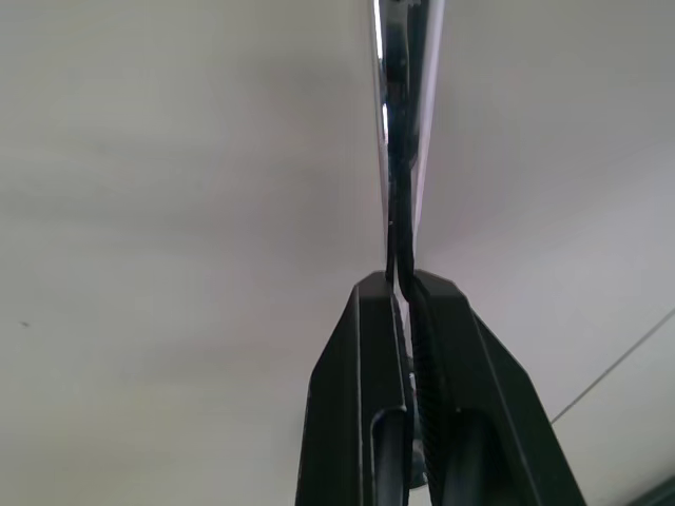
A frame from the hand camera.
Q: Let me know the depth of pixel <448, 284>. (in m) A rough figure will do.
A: Approx. 0.08 m
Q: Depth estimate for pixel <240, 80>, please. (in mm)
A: Approx. 82 mm
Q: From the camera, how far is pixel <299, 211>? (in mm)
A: Approx. 99 mm
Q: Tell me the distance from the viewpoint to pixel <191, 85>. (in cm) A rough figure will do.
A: Approx. 8 cm
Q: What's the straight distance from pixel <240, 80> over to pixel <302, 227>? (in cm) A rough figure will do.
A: Approx. 4 cm
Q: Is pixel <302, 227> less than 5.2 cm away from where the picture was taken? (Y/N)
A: N
